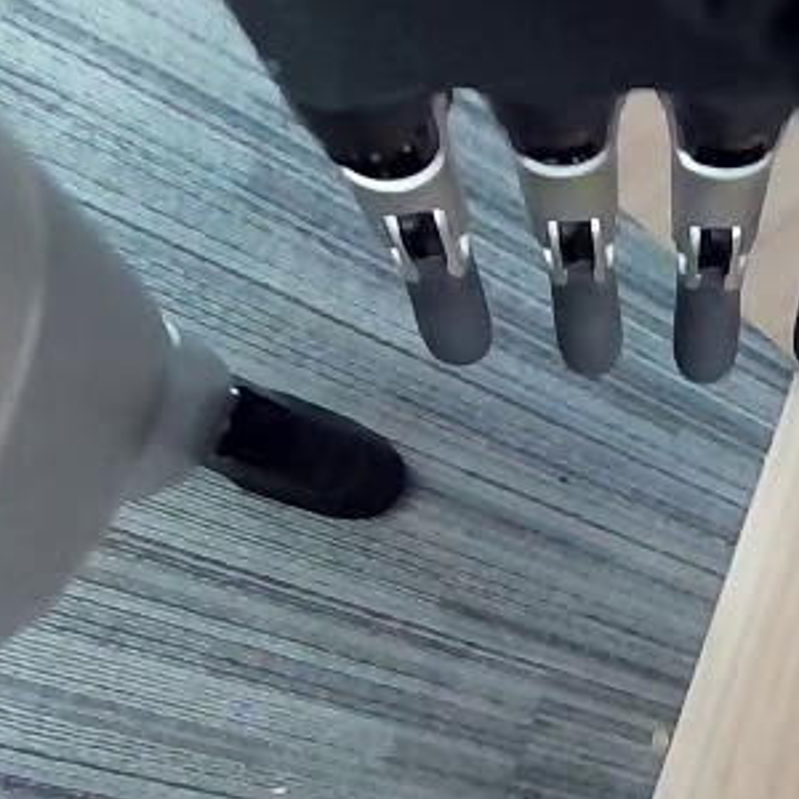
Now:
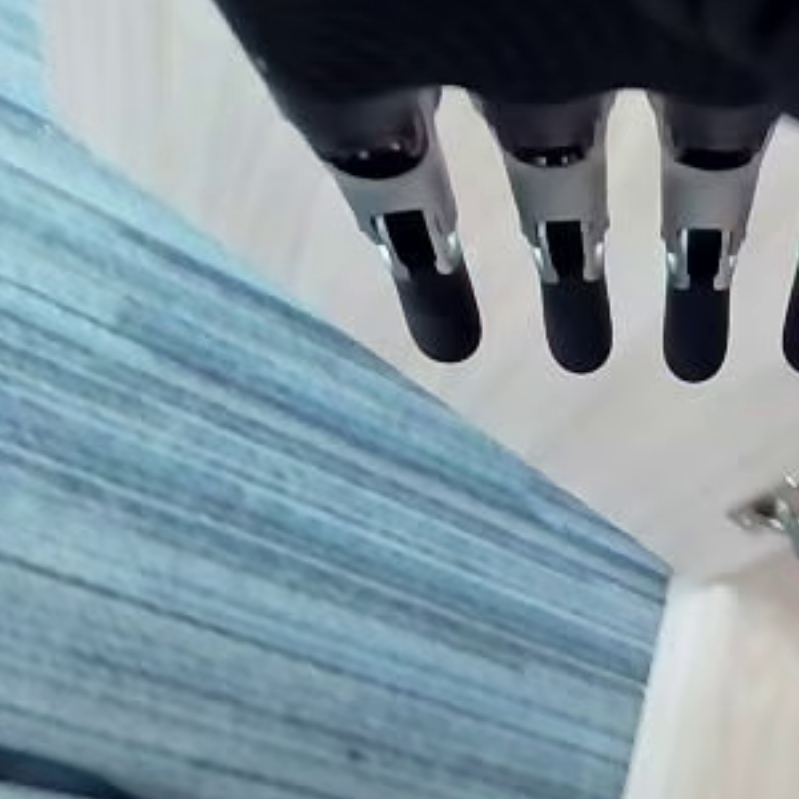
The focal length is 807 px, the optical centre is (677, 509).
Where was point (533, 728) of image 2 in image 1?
[685, 478]
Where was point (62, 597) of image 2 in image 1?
[381, 355]
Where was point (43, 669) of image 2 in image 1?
[375, 404]
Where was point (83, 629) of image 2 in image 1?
[396, 378]
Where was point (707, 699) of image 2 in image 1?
out of view
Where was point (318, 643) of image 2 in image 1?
[541, 401]
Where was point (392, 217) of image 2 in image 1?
on the gripper
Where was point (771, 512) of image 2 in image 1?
out of view
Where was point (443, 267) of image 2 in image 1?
on the gripper
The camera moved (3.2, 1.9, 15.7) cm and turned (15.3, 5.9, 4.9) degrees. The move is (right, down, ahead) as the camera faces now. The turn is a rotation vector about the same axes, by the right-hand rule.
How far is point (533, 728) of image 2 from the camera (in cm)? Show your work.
Same point in image 1: (685, 478)
Lens distortion: small
With the camera's turn undone = (685, 478) rotated by (-15.3, -5.9, -4.9) degrees = (607, 700)
Shift in x = 607 - 533 = 74 px
Pixels from centre = 607 - 677 = -70 px
Depth = (focal length * move right - pixels from centre * move ahead) / shift = (807 * 3.2 - (-70) * 15.7) / 74 = (2582.4 - (-1099)) / 74 = 3681.4 / 74 = 49.7 cm
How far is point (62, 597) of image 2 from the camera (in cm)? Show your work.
Same point in image 1: (381, 355)
Lens distortion: small
With the camera's turn undone = (381, 355) rotated by (-15.3, -5.9, -4.9) degrees = (283, 601)
Shift in x = 283 - 62 = 221 px
Pixels from centre = 283 - 677 = -394 px
Depth = (focal length * move right - pixels from centre * move ahead) / shift = (807 * 3.2 - (-394) * 15.7) / 221 = (2582.4 - (-6185.8)) / 221 = 8768.2 / 221 = 39.7 cm
